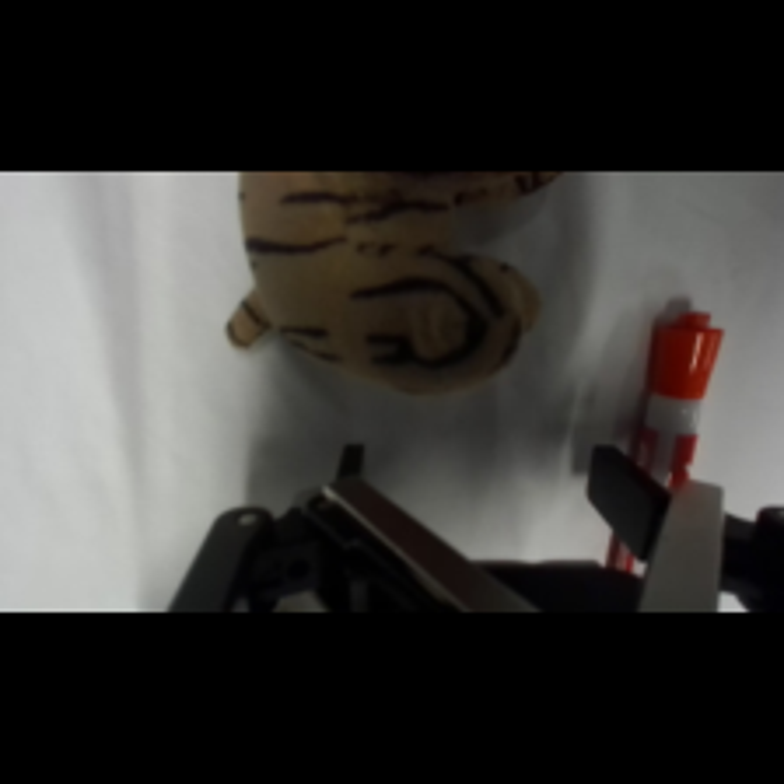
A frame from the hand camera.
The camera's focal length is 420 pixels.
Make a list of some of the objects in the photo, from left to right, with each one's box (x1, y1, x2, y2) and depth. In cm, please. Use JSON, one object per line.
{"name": "tiger plush toy", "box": [228, 172, 560, 396], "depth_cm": 8.5}
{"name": "red marker", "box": [609, 312, 724, 570], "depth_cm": 14.5}

